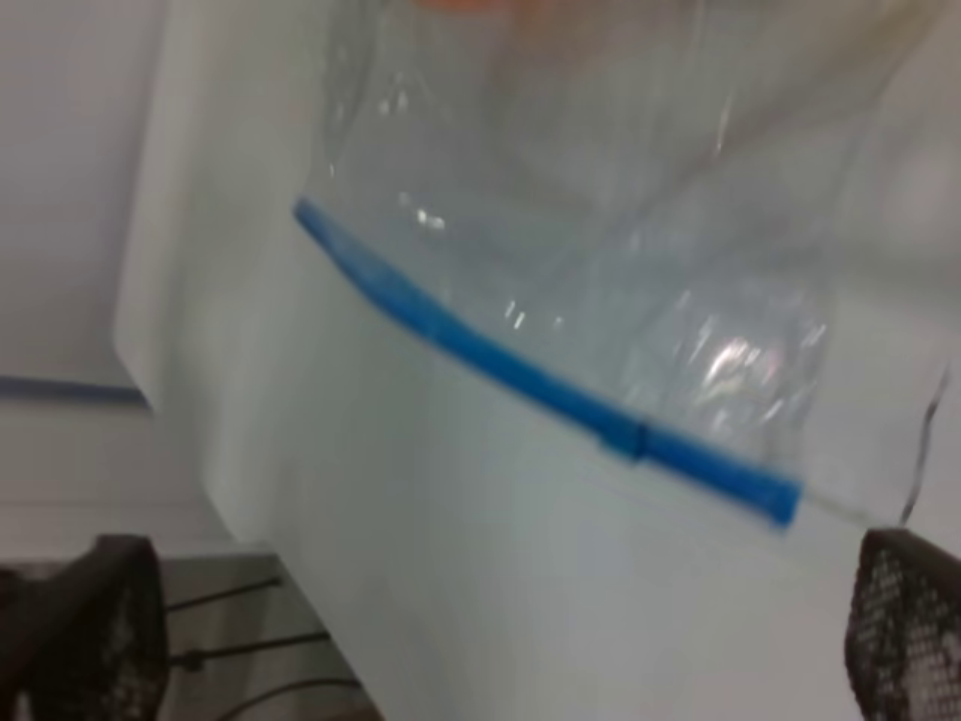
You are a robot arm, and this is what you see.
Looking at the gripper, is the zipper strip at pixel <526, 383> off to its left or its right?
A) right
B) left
A)
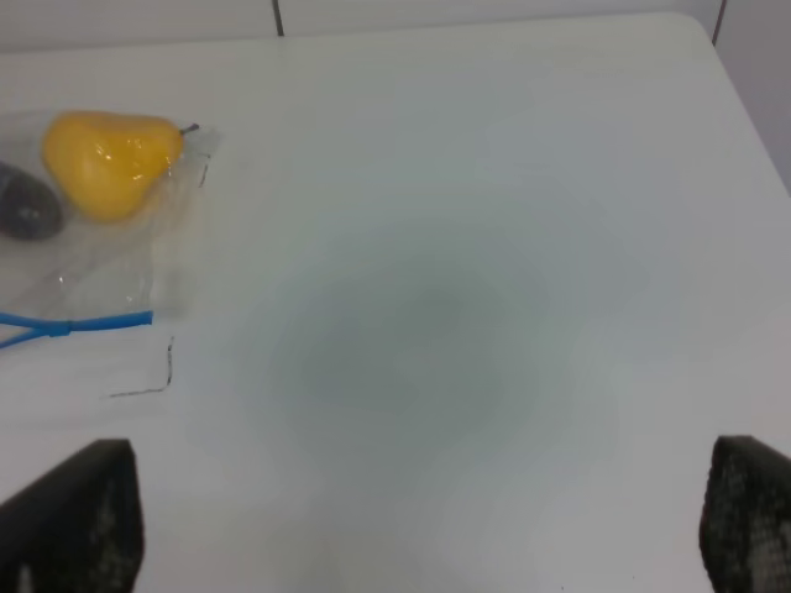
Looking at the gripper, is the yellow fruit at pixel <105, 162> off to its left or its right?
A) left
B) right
A)
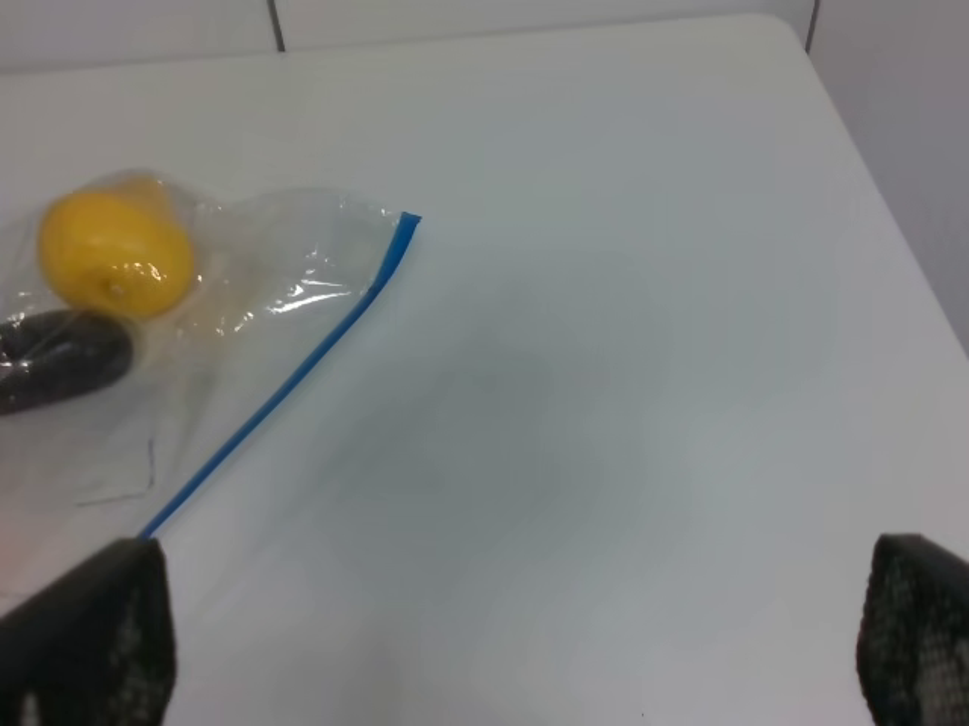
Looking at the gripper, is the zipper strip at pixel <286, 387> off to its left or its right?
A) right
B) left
B)
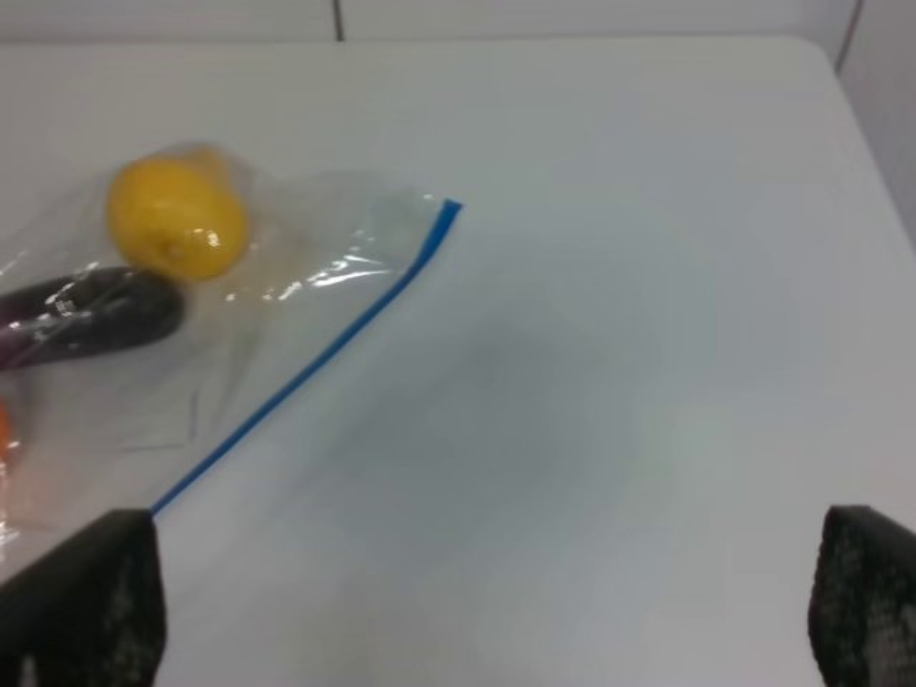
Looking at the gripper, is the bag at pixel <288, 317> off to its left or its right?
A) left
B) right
A)
